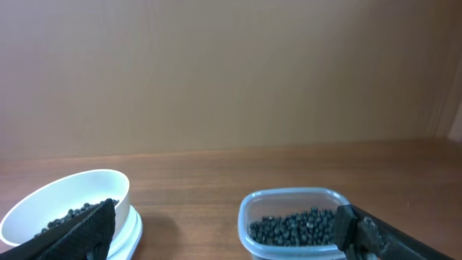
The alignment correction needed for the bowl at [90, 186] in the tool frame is 25.3 cm left and 19.9 cm down.
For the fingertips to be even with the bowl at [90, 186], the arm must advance 26.8 cm.
